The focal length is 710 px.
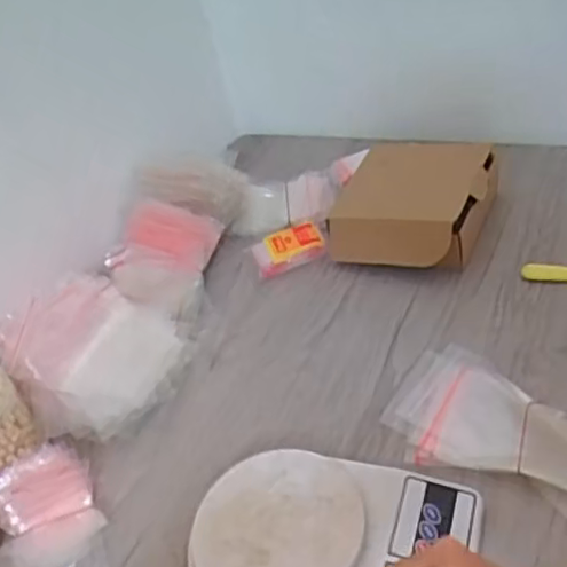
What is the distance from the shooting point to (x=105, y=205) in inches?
36.45

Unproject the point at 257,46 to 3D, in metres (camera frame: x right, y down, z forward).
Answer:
(-0.034, -0.307, 0.906)

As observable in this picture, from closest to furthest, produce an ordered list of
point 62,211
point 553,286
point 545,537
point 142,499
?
1. point 545,537
2. point 142,499
3. point 553,286
4. point 62,211

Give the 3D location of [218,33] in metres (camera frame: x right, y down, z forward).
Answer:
(-0.085, -0.324, 0.907)

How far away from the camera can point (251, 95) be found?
1.04 metres

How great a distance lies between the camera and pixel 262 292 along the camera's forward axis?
81.0 centimetres

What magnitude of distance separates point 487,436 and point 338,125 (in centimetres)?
60.0

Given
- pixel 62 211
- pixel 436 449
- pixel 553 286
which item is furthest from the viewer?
pixel 62 211

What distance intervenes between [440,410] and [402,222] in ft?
0.76

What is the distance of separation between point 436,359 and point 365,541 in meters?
0.21

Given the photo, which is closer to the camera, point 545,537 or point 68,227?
point 545,537

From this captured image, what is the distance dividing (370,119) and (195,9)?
11.65 inches

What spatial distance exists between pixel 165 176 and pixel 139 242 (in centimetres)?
10.5

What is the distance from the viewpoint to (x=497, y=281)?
0.76m

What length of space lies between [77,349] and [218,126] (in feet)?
1.84

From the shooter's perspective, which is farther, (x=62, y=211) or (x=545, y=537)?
(x=62, y=211)

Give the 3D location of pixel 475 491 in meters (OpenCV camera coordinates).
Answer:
(0.153, 0.166, 0.574)

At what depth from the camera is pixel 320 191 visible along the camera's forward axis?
3.188 feet

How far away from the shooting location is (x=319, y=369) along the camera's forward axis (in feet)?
2.35

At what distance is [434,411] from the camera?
63.6 cm

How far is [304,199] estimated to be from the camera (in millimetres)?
984

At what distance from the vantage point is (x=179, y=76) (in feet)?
3.43
